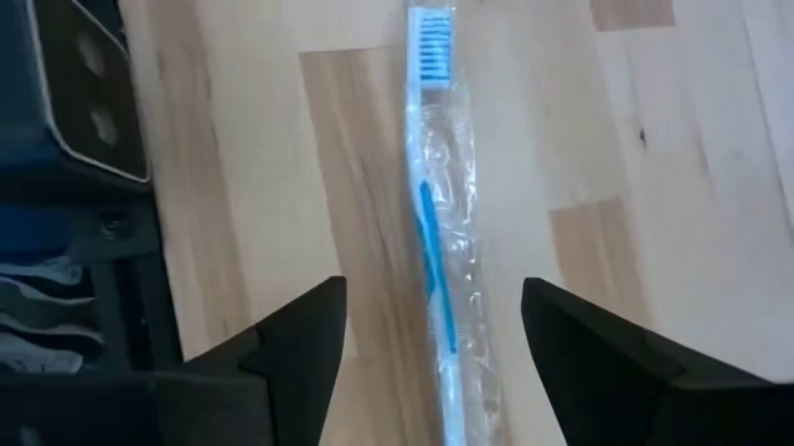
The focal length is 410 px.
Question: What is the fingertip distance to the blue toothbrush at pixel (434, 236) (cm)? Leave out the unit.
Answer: 4

